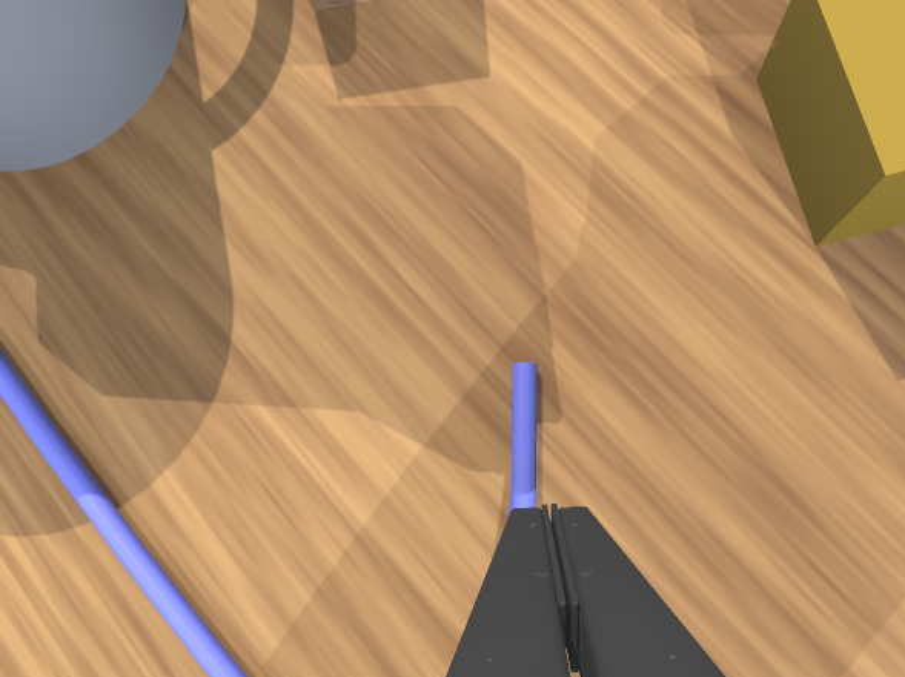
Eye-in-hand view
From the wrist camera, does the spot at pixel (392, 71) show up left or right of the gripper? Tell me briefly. Left!
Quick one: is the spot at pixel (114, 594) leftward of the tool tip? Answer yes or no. Yes.
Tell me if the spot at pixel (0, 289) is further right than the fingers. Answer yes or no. No.
